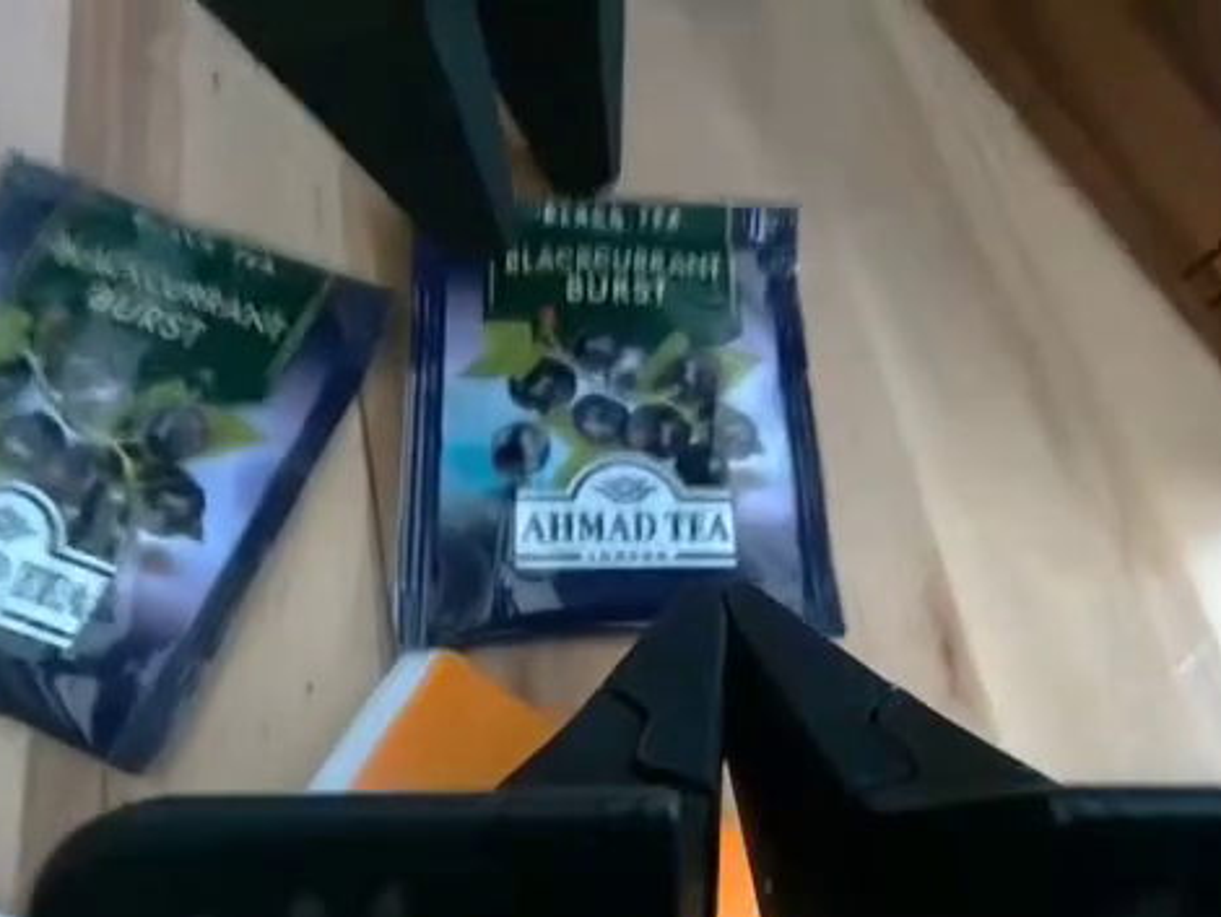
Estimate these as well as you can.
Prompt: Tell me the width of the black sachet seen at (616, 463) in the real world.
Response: Approximately 6.4 centimetres

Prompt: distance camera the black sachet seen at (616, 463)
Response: Approximately 12.9 centimetres

